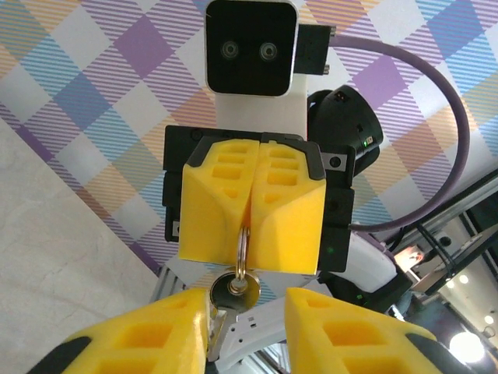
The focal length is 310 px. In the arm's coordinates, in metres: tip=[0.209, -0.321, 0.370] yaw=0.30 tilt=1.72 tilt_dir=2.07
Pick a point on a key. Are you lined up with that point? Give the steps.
Key: at (233, 290)
Spot straight below the gripper: (247, 303)
Error right in the image ~ -0.006 m
Error up in the image ~ 0.000 m
Image right, in the arm's axes = (cos(yaw), sin(yaw)) = (cos(0.30), sin(0.30)) = (0.955, 0.296)
Image up, in the arm's axes = (-sin(yaw), cos(yaw)) = (-0.296, 0.955)
Move = error right * image right + error up * image up = -0.006 * (0.955, 0.296) + 0.000 * (-0.296, 0.955) = (-0.006, -0.002) m
Target = tip + move = (0.209, -0.321) + (-0.006, -0.002) = (0.203, -0.323) m
Distance to move = sqrt((-0.006)**2 + (-0.002)**2) = 0.006 m
Lined up (within 0.02 m)? 0.006 < 0.02, so yes
